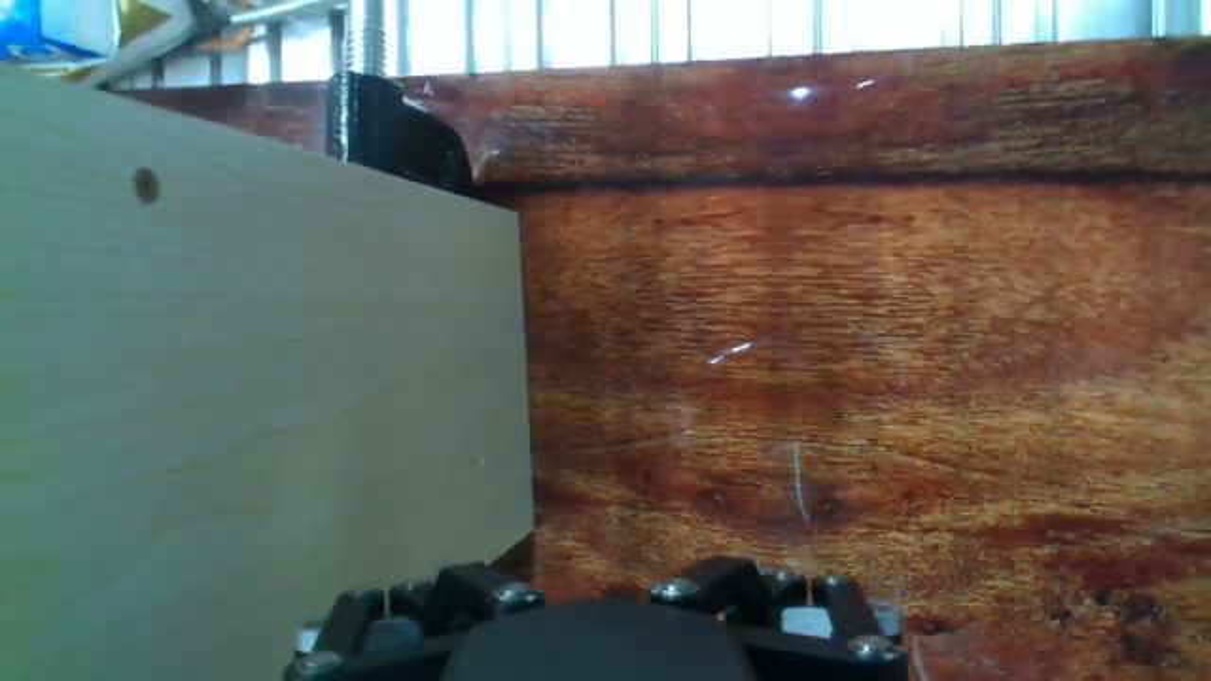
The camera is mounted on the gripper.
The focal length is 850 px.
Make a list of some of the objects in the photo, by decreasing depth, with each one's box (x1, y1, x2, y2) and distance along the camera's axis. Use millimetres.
1. black metal clamp: [327, 0, 473, 195]; 321 mm
2. light wooden board: [0, 68, 534, 681]; 232 mm

